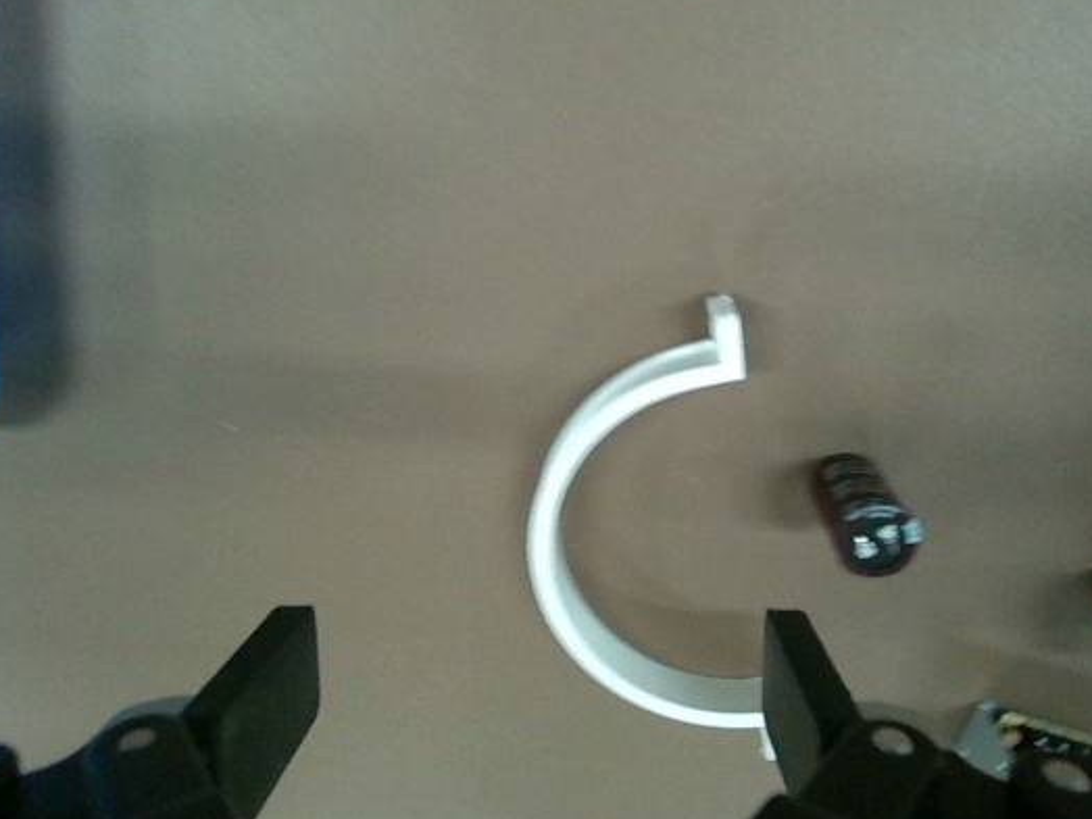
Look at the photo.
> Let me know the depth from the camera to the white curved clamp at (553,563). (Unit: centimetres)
around 31.7 cm
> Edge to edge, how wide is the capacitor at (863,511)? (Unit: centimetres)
around 2.7 cm
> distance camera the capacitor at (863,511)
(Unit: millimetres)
around 275 mm
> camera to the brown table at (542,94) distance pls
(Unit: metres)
around 0.289 m
